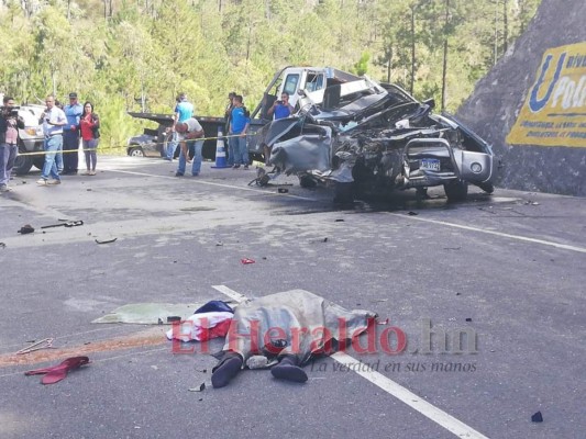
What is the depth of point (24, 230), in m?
10.05
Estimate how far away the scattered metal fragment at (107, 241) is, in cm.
915.6
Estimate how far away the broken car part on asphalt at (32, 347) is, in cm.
516.4
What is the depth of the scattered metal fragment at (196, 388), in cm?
435.5
